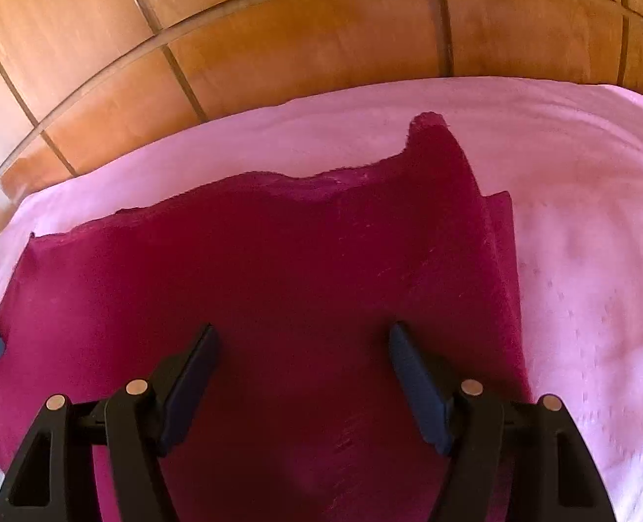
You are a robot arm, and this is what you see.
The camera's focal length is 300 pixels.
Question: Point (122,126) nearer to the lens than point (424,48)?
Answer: no

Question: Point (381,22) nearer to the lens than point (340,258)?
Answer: no

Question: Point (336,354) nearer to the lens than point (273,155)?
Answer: yes

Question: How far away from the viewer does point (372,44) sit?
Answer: 32.7 cm

